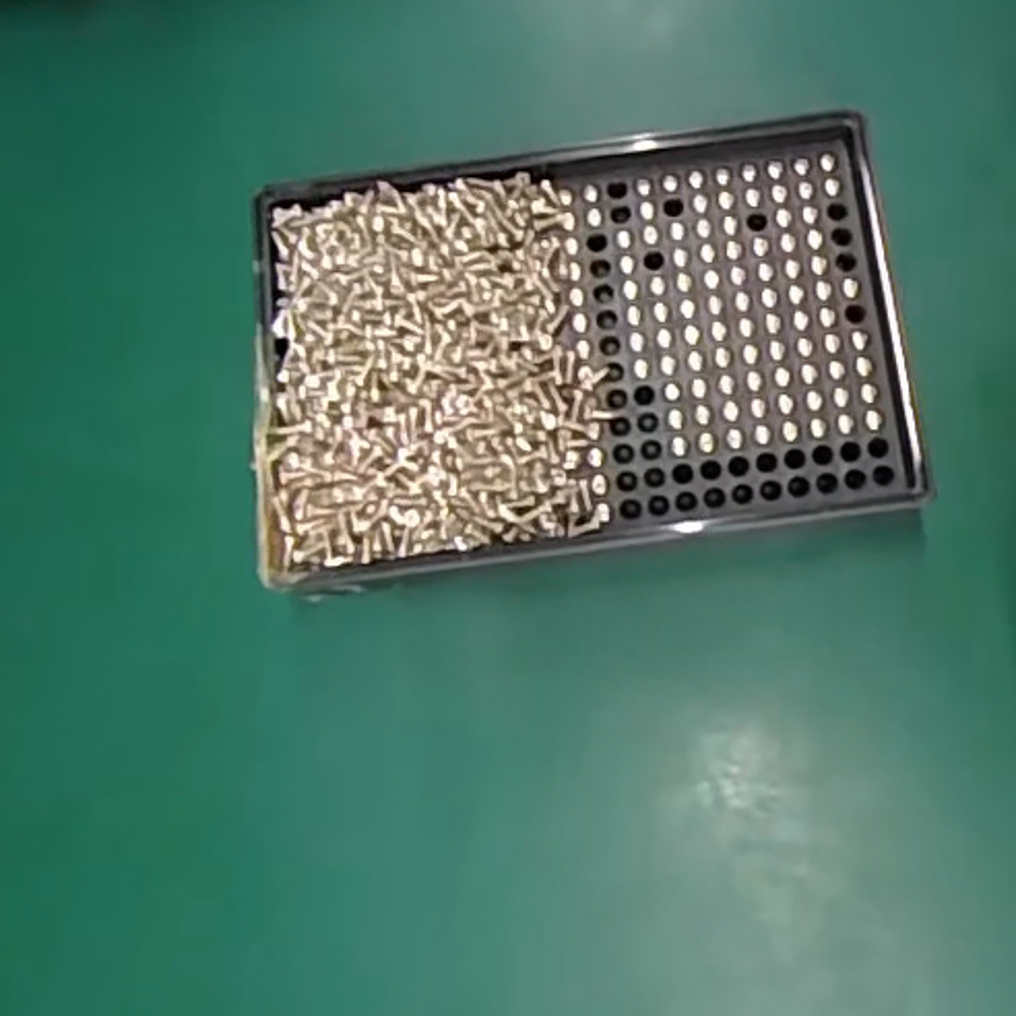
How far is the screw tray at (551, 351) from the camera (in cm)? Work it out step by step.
Edges: (254, 406), (899, 308)
True size: about 14.6 cm
Size in pixels = sqrt((899 - 254)^2 + (406 - 308)^2) = 652 px
Focal length: about 1150 px
Distance from the camera = focal length * true size / size in pixels = 1150 * 14.6 / 652 = 25.8 cm
